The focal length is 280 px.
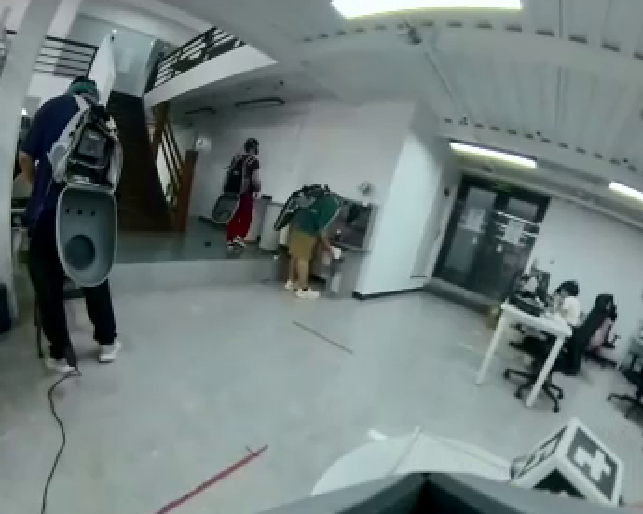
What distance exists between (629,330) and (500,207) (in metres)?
3.384

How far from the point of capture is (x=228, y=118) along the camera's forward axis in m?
5.292

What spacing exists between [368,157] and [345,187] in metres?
0.485

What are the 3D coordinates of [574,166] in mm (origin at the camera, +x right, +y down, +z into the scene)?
(3235, -1503, 2918)

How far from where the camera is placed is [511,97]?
2684 millimetres

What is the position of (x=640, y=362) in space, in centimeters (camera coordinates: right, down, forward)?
(443.0, 120.2, 213.7)

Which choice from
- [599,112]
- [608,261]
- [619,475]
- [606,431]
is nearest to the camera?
[619,475]

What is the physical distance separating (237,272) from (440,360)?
250.4 centimetres

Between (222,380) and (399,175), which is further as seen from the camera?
(399,175)

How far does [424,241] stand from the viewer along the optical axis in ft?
15.082

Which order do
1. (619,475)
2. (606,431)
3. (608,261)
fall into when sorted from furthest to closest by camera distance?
(608,261), (606,431), (619,475)

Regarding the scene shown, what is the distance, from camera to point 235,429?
1312 millimetres

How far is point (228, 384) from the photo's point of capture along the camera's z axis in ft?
5.463

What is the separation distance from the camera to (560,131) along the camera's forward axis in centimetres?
274.9

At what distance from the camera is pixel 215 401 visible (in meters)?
1.498

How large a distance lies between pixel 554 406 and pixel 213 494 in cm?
294.2

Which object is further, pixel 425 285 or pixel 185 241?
pixel 425 285

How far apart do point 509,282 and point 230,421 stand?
4883 mm

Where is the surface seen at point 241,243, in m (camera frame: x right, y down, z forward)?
(-1.079, -0.205, 4.050)

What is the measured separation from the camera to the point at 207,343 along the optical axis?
2091mm

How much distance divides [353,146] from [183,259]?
2496 mm

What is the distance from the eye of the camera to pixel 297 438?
1299mm

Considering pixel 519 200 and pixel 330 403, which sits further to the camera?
pixel 519 200
